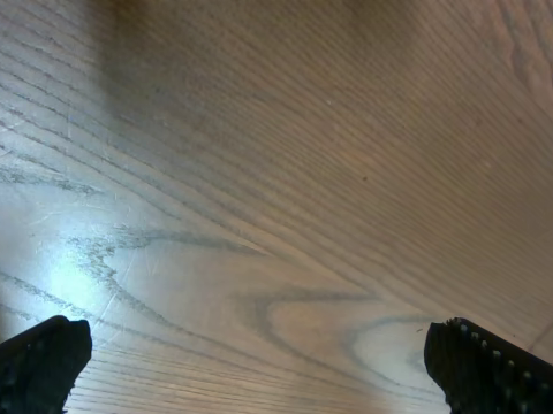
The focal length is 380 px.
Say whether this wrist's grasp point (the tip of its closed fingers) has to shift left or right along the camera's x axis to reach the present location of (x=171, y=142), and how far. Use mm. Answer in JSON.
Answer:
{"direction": "left", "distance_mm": 48}

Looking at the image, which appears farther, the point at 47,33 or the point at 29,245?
the point at 29,245

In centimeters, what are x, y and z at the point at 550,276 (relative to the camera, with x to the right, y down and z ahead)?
(27.4, 7.0, 38.5)

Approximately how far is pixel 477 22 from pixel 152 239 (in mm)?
227

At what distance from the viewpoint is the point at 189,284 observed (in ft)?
0.751

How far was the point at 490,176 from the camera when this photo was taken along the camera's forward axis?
28.6cm

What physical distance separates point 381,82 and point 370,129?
2.7cm

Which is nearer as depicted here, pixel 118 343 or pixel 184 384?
pixel 118 343

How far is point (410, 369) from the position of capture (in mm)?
367

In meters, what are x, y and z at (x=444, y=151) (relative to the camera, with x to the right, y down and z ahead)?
(0.113, -0.038, 0.257)

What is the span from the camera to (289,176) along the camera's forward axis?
0.726ft

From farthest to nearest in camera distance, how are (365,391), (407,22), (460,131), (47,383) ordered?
(365,391)
(460,131)
(407,22)
(47,383)

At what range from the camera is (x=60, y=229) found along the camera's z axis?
0.185 metres

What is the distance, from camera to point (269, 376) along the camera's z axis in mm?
295

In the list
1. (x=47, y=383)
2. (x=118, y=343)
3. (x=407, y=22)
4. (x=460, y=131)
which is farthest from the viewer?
(x=460, y=131)

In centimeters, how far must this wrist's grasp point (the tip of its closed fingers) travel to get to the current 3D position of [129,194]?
12.6

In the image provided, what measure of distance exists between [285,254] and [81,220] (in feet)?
0.406

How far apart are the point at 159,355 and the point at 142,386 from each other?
1.15 inches

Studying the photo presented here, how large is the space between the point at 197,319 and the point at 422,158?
0.183m

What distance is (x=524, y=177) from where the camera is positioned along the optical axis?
0.301 meters

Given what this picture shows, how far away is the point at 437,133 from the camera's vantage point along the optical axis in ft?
0.816

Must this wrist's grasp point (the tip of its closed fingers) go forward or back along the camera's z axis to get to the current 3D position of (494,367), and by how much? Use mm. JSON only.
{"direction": "back", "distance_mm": 17}

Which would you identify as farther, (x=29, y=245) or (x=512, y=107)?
(x=512, y=107)

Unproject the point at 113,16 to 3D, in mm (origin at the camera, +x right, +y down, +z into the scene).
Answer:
(-69, -81, 155)

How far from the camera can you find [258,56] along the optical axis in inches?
7.28

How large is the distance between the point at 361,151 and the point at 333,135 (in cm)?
2.4

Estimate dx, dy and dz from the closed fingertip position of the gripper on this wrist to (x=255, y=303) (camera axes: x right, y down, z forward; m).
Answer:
(-0.009, 0.032, 0.160)
